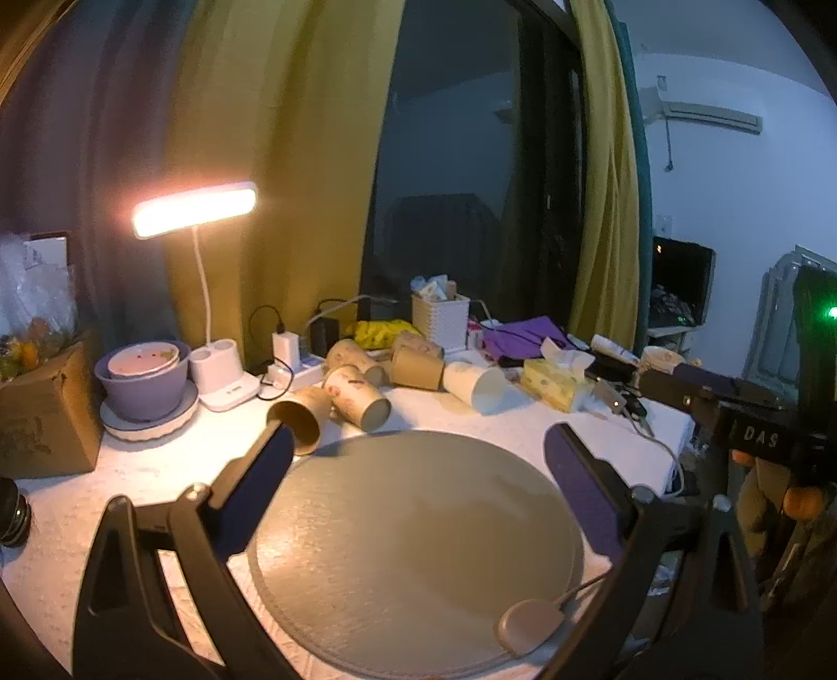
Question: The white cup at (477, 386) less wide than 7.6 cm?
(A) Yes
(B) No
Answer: A

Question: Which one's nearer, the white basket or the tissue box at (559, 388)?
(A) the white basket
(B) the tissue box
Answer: B

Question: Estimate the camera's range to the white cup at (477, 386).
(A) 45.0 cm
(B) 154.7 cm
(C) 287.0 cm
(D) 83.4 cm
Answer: A

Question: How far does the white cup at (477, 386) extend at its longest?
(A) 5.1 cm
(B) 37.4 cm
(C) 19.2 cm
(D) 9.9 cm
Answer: D

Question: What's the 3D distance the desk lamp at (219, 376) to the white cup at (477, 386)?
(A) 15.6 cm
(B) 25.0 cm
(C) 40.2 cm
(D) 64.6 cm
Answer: C

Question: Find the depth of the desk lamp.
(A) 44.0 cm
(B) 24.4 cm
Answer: A

